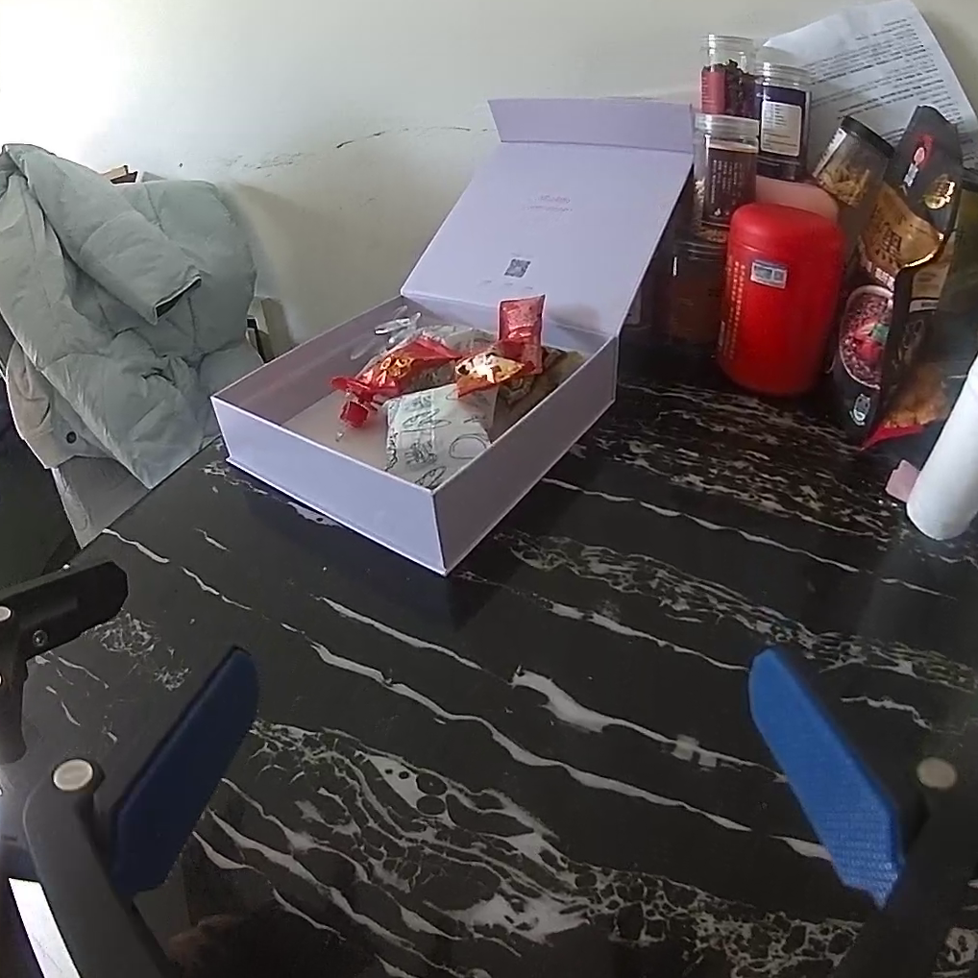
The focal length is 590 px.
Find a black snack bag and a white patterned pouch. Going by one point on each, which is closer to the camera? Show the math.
Black snack bag: pixel (908, 272), depth ~ 33.0 cm
White patterned pouch: pixel (437, 426), depth ~ 36.9 cm
Comparison: 33.0 < 36.9
Closer: black snack bag
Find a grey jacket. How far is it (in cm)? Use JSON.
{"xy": [115, 310], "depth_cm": 75.1}
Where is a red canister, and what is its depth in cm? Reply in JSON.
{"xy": [783, 296], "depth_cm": 41.6}
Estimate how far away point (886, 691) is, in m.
0.24
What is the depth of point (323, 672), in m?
0.28
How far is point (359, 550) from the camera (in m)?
0.35
